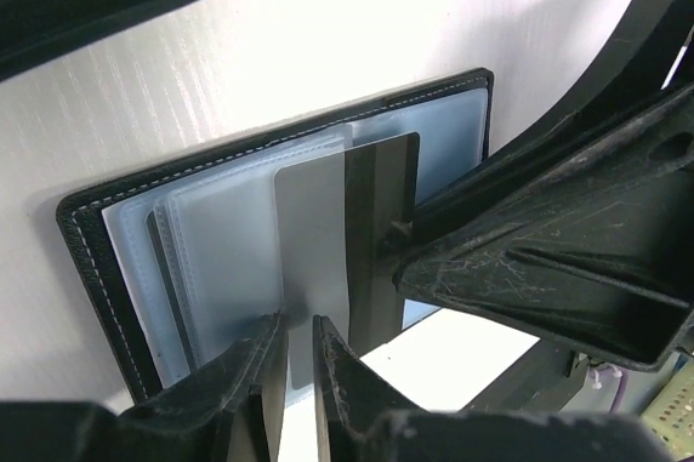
How far would my fingertips travel in a straight line to get to the card holder at column 172, row 243? In cm, please. 4.8
